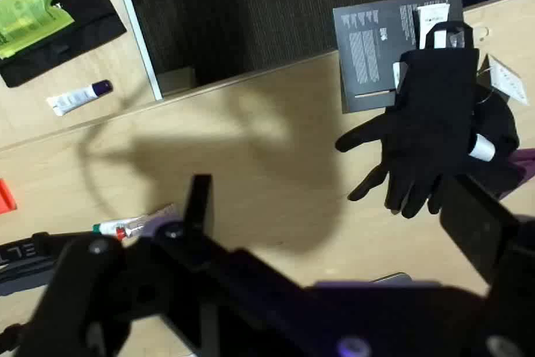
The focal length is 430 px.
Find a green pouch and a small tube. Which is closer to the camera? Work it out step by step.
Green pouch: pixel (19, 18), depth ~ 49.8 cm
Small tube: pixel (65, 102), depth ~ 55.5 cm
Comparison: 49.8 < 55.5
Closer: green pouch
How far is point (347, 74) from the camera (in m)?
0.524
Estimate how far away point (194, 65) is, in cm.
125.5
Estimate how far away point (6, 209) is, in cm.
51.7
